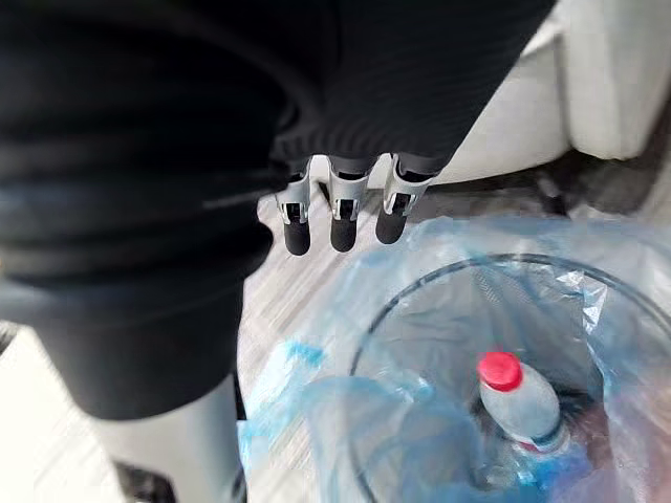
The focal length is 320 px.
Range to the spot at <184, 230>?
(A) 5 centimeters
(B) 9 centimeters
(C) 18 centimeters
(A) 5 centimeters
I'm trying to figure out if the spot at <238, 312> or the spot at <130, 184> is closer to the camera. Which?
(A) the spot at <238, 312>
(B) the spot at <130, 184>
(B) the spot at <130, 184>
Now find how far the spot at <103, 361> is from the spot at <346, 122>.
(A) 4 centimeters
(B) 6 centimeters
(B) 6 centimeters
